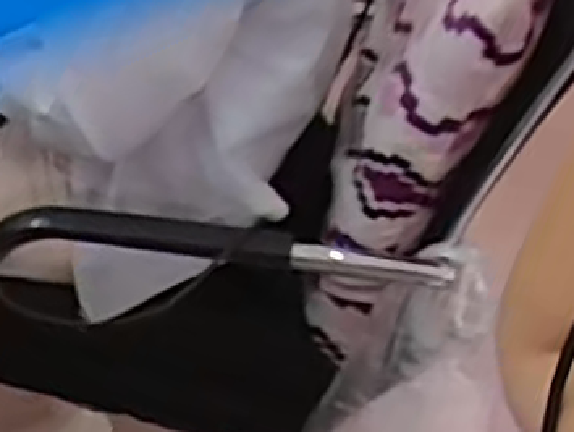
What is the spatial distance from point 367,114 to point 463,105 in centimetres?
10.0

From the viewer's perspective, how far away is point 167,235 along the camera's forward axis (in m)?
0.823

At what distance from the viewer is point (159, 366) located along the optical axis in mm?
924

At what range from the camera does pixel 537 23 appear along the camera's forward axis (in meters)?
0.722

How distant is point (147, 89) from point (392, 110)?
183 mm

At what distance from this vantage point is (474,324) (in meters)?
0.808

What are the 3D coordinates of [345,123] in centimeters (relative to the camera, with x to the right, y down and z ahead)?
(4.9, -7.9, 92.4)

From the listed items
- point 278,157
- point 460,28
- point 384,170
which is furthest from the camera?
point 278,157

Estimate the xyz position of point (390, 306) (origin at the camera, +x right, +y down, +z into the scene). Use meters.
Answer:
(0.082, 0.072, 0.861)

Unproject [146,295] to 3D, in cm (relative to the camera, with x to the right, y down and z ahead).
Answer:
(-11.9, 6.7, 90.1)

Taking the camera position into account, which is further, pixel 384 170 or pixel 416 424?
pixel 416 424

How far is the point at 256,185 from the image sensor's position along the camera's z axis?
33.45 inches

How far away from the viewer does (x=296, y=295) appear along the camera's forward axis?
0.899 meters

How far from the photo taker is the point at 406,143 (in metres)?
0.785

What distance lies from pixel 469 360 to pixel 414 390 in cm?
5.3

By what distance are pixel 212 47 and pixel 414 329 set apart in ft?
0.877

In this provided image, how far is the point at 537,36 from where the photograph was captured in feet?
2.404

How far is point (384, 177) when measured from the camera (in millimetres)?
811

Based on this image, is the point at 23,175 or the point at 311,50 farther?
the point at 23,175

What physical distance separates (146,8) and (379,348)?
0.332 m

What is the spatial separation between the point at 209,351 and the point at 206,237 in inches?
5.41

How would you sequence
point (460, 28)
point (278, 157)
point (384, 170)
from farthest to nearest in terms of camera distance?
point (278, 157), point (384, 170), point (460, 28)

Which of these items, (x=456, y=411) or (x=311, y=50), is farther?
(x=456, y=411)
